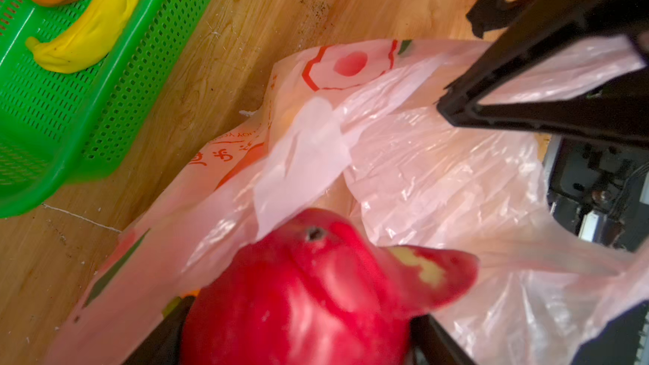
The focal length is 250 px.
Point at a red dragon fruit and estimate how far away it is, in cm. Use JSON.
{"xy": [295, 298], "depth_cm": 6.6}
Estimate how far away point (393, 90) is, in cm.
12.5
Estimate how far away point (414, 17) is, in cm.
27.8
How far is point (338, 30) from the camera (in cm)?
28.1
